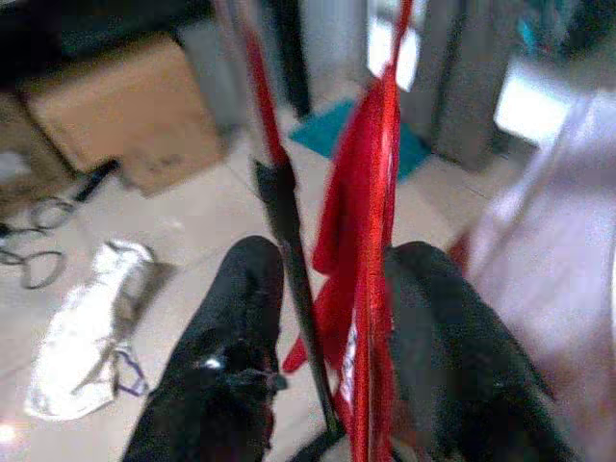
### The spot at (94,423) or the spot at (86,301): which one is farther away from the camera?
spot at (86,301)

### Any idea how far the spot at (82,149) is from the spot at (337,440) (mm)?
1033

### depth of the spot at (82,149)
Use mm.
1131

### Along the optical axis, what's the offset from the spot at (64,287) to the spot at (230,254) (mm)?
-1028

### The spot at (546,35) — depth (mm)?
989

